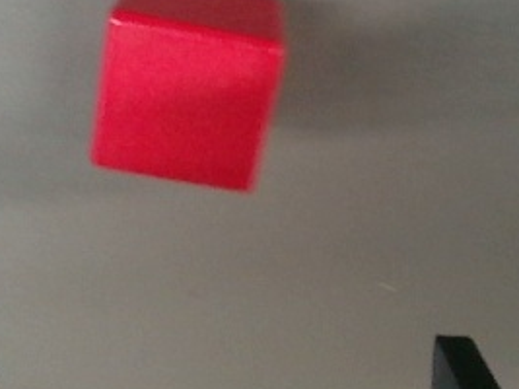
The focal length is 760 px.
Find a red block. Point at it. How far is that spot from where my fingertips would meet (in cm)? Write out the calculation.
Where the fingertips would meet: at (211, 381), depth: about 16.4 cm
Red block: at (195, 47), depth: about 21.4 cm
Forward = object depth - fingertip depth = 21.4 - 16.4 = 5.0 cm
Right of the fingertips: about -0.8 cm
Down from the fingertips: about -7.6 cm
Total distance = sqrt(forward^2 + right^2 + down^2) = sqrt(5.0^2 + (-0.8)^2 + (-7.6)^2) = 9.1 cm
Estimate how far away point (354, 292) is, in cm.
30.3
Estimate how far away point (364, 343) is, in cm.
31.3
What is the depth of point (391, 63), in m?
0.264
